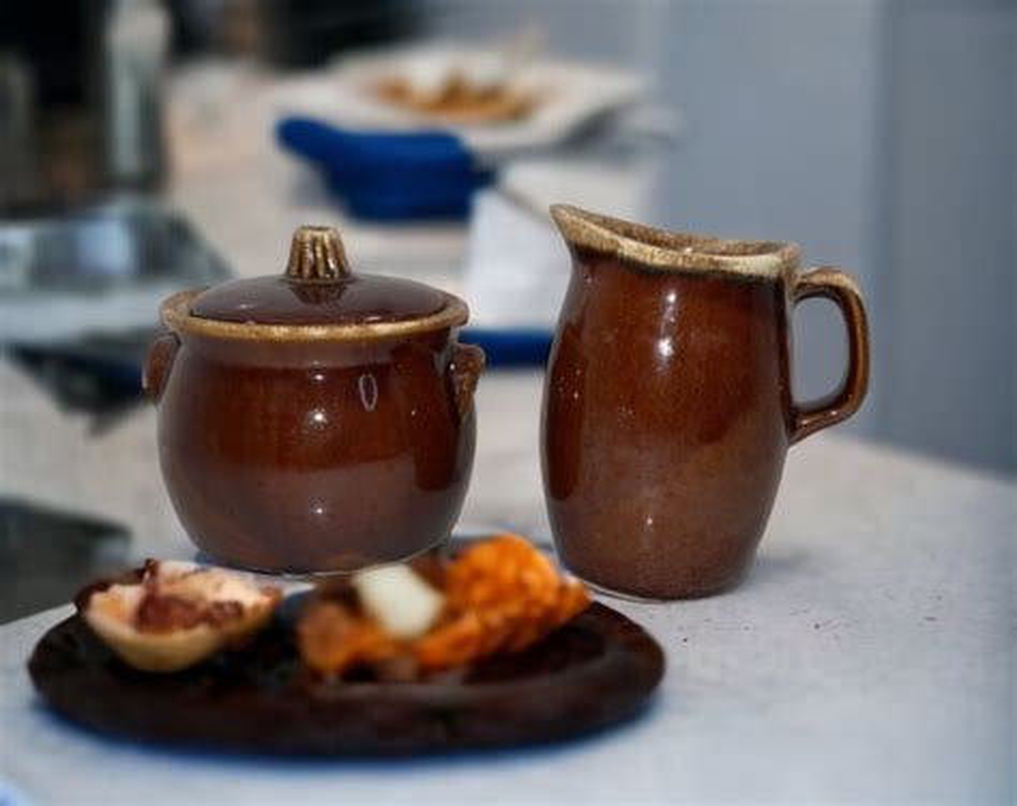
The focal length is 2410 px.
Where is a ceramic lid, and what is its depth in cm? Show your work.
Position in the image: (318, 292)
Edges: (192, 301), (445, 294)
Size in pixels = √((445 − 192)² + (301 − 294)²) = 253 px
True size ≈ 7.8 cm
Distance = focal length × true size / size in pixels = 2410 × 7.8 / 253 = 74.3 cm
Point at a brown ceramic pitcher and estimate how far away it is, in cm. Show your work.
Position in the image: (676, 399)
Edges: (634, 592), (715, 241)
Size in pixels = √((715 − 634)² + (592 − 241)²) = 360 px
True size ≈ 11.3 cm
Distance = focal length × true size / size in pixels = 2410 × 11.3 / 360 = 75.6 cm
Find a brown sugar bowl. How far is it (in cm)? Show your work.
Position in the image: (316, 412)
Edges: (144, 382), (470, 442)
Size in pixels = √((470 − 144)² + (442 − 382)²) = 331 px
True size ≈ 10.2 cm
Distance = focal length × true size / size in pixels = 2410 × 10.2 / 331 = 74.3 cm
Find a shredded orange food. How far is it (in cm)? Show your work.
Position in the image: (468, 620)
Edges: (303, 654), (578, 581)
Size in pixels = √((578 − 303)² + (654 − 581)²) = 285 px
True size ≈ 7.9 cm
Distance = focal length × true size / size in pixels = 2410 × 7.9 / 285 = 66.8 cm
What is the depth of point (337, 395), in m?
0.734
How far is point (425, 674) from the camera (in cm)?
66.4
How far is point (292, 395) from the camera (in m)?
0.732
